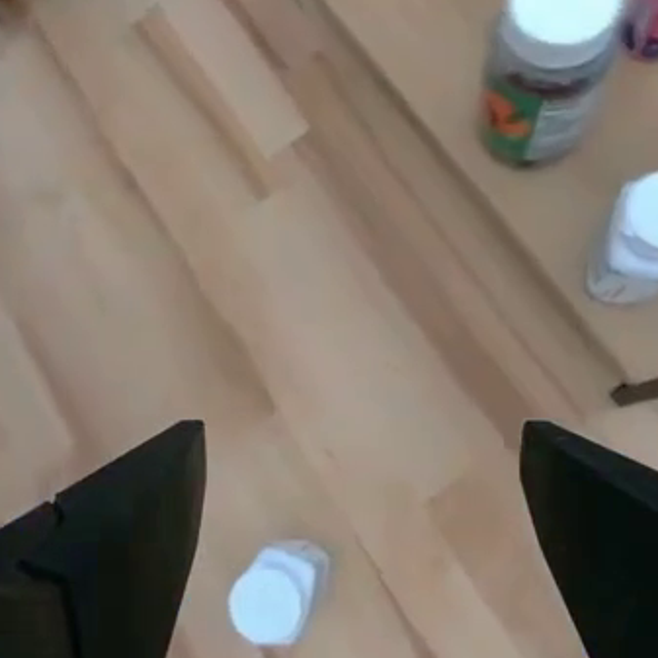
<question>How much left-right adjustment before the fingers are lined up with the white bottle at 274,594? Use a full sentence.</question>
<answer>The side-to-side move that centers the gripper on the white bottle at 274,594 is 3.0 cm left.</answer>
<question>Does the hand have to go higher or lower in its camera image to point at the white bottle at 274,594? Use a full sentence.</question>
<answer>Going by the hand-eye camera, the hand must shift toward the white bottle at 274,594 down.</answer>
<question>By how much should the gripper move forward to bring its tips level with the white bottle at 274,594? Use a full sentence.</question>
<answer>To be level with the white bottle at 274,594, the gripper must still advance 16.8 cm.</answer>
